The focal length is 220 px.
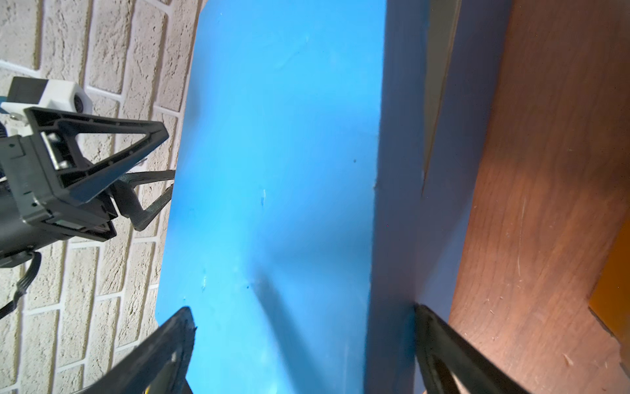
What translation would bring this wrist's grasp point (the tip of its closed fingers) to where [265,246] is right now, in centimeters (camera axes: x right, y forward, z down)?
(-1.9, 0.6, -2.8)

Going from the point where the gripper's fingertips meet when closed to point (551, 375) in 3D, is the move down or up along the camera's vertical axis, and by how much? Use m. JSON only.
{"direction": "down", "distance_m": 0.072}

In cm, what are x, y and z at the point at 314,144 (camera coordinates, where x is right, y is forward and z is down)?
(0.3, 8.3, -1.7)

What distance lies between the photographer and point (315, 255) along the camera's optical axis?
8.1cm

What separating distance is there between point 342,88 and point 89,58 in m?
0.494

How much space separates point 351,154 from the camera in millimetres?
73

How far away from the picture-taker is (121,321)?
50.3cm

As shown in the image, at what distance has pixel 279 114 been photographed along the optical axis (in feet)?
0.329

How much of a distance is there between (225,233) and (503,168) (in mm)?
224

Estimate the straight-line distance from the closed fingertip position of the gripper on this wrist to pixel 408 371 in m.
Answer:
0.043

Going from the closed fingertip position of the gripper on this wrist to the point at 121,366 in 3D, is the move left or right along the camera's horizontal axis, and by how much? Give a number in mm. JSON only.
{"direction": "left", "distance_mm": 56}

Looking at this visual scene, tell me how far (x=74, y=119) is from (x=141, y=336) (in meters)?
0.591

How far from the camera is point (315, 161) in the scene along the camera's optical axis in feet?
0.271

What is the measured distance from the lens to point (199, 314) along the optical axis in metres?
0.145

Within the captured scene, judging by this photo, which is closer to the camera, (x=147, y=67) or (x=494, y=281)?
(x=494, y=281)

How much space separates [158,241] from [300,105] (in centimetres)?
54.3

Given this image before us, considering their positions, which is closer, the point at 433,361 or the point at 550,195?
the point at 433,361

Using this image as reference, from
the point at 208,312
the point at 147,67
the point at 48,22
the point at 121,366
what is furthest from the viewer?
the point at 147,67

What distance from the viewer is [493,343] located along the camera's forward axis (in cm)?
18.1

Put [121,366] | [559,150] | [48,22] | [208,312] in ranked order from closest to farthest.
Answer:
1. [121,366]
2. [208,312]
3. [559,150]
4. [48,22]

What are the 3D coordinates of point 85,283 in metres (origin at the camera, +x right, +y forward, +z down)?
(-0.432, 0.432, 0.164)

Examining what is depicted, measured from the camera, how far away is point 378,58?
0.067 metres

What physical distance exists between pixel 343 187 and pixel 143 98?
0.510 metres

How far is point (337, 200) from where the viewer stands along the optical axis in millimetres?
76

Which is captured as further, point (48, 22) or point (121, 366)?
point (48, 22)

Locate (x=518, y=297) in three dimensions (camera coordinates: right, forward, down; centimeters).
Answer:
(16.8, 17.4, 7.6)

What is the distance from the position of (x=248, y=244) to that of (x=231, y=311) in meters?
0.037
